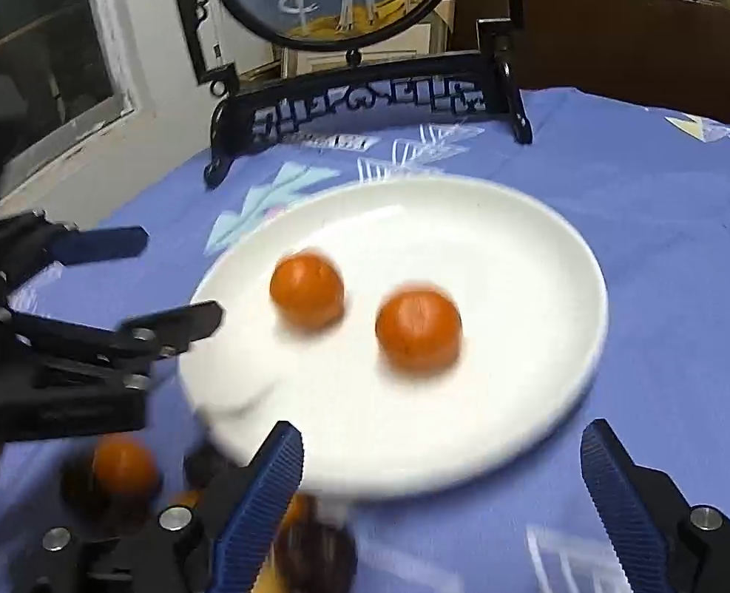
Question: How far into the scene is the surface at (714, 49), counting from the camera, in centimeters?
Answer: ~71.4 cm

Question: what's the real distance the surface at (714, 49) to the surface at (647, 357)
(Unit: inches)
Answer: ~40.1 in

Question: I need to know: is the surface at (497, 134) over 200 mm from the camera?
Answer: yes

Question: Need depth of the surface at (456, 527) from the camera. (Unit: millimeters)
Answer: ~182 mm

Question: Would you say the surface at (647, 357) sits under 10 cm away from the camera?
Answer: no

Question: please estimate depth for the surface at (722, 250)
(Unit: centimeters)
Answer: ~26.6 cm

